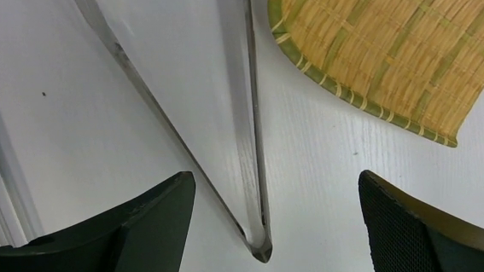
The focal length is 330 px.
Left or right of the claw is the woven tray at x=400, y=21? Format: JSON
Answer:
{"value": "right"}
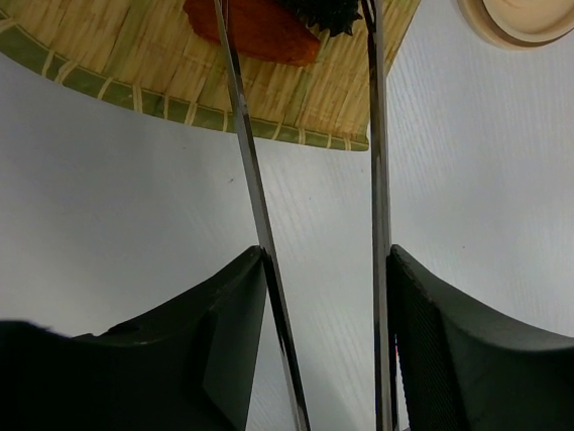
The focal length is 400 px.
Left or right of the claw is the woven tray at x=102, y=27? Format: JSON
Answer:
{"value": "left"}
